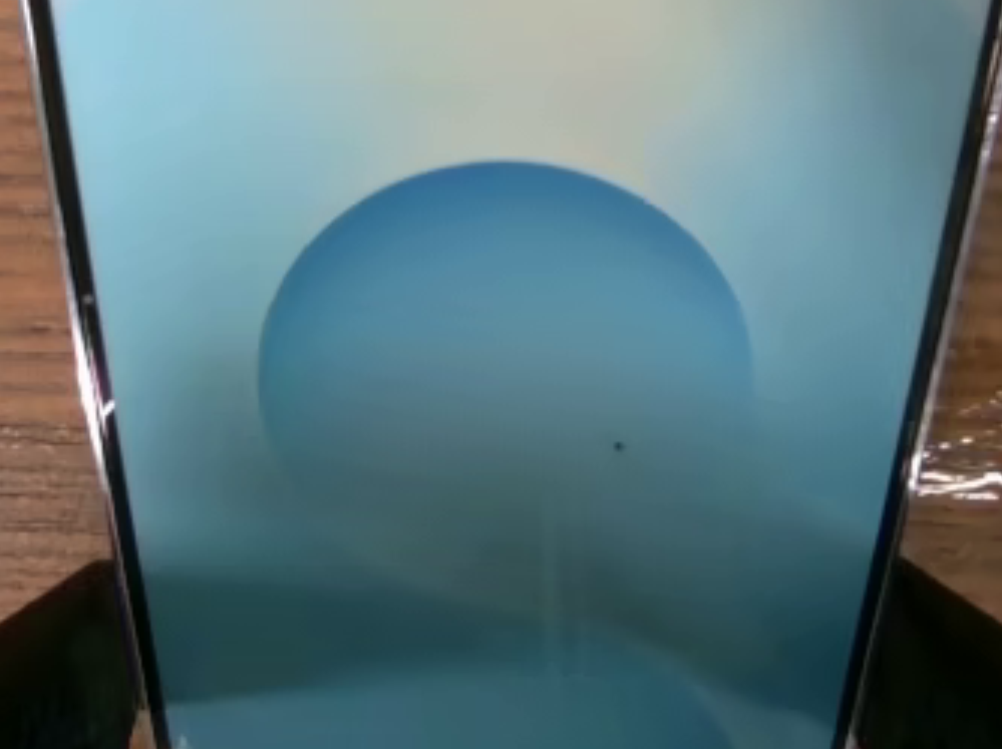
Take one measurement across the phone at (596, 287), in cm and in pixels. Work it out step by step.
Real span ≈ 6.9 cm
Edge pixels: (70, 287), (952, 287)
Span in pixels = 952 - 70 = 882 px
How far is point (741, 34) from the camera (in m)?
0.067
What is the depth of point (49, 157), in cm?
7.3
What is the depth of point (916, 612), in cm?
8.3
